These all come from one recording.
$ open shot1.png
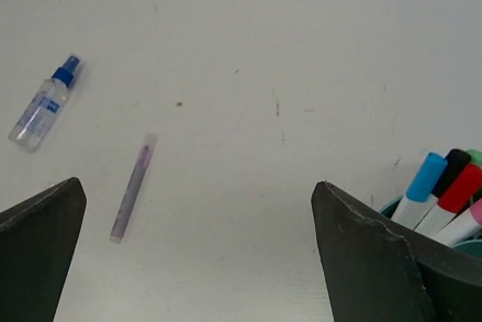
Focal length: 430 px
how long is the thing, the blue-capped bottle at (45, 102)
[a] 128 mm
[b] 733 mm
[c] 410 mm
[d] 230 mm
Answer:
a
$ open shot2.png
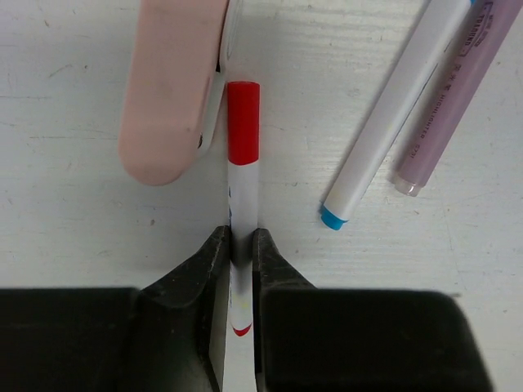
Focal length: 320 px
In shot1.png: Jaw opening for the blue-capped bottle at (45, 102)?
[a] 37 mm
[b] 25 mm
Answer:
a
